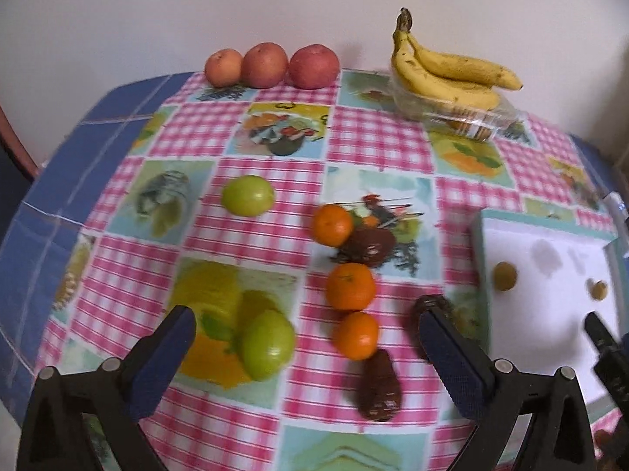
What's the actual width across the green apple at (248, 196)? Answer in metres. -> Around 0.049m.
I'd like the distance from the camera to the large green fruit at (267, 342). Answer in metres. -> Around 0.165m.
